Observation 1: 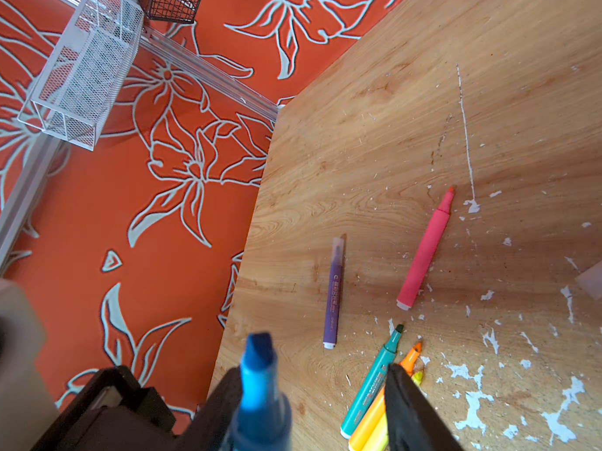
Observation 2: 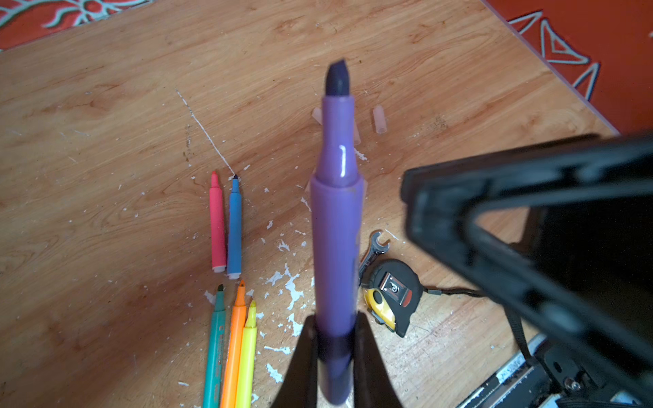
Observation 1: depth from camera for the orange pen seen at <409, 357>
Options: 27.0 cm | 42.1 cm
27.0 cm
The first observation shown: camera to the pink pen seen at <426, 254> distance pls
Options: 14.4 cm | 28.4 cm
28.4 cm
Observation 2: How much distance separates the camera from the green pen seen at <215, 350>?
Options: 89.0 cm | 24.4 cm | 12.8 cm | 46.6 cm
24.4 cm
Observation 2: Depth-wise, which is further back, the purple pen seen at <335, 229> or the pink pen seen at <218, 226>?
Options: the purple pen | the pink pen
the pink pen
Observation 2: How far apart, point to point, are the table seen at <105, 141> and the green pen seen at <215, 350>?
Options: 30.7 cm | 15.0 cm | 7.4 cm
30.7 cm
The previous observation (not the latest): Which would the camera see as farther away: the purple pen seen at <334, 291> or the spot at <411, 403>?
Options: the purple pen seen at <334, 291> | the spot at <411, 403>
the purple pen seen at <334, 291>
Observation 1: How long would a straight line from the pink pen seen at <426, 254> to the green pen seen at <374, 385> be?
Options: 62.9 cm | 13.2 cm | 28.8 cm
13.2 cm
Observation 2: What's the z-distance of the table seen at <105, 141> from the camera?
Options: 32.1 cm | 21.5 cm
32.1 cm
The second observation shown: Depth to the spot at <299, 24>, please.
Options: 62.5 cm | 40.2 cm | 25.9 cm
40.2 cm
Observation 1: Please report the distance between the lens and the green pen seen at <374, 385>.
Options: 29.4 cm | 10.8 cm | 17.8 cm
29.4 cm
